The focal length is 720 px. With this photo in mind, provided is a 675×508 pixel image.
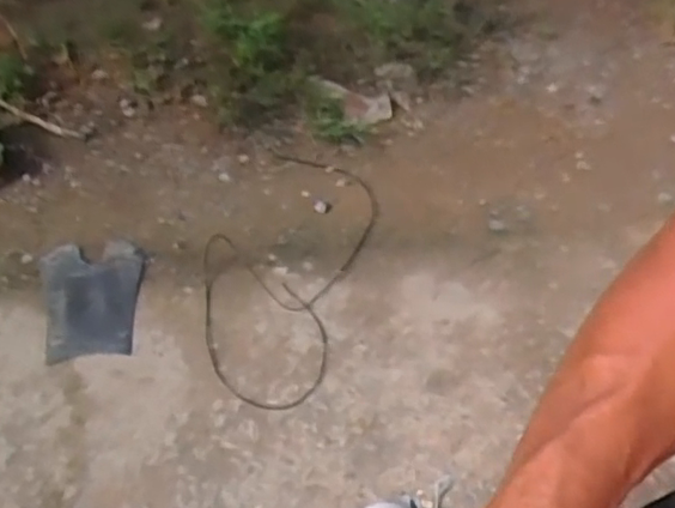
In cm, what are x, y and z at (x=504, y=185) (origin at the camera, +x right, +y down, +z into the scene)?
(42.1, -17.4, 182.7)

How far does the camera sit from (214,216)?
1728 millimetres

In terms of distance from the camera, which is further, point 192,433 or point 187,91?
point 187,91

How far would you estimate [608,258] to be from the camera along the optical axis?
1.70 meters

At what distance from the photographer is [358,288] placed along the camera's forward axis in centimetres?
161.9

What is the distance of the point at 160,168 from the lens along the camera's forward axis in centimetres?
181.0

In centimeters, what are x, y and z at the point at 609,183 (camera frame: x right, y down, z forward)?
(68.9, -17.7, 183.1)

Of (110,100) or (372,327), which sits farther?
(110,100)

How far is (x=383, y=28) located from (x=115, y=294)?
95.6 cm

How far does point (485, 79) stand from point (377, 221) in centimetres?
58.5

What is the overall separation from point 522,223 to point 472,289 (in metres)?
0.25

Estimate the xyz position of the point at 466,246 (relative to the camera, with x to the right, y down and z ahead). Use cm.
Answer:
(30.5, -1.8, 171.5)

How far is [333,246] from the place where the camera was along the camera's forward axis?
1705 mm

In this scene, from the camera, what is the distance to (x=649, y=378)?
341 mm

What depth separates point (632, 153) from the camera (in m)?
1.89

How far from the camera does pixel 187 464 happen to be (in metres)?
1.37

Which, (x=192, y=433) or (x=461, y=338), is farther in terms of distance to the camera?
(x=461, y=338)

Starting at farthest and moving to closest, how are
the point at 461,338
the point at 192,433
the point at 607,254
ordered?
the point at 607,254 → the point at 461,338 → the point at 192,433

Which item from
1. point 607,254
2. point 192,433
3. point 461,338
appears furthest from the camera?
point 607,254

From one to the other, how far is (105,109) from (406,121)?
30.92 inches

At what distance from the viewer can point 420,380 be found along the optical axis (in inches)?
58.92

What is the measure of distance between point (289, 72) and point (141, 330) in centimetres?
75.7

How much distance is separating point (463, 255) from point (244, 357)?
564 mm
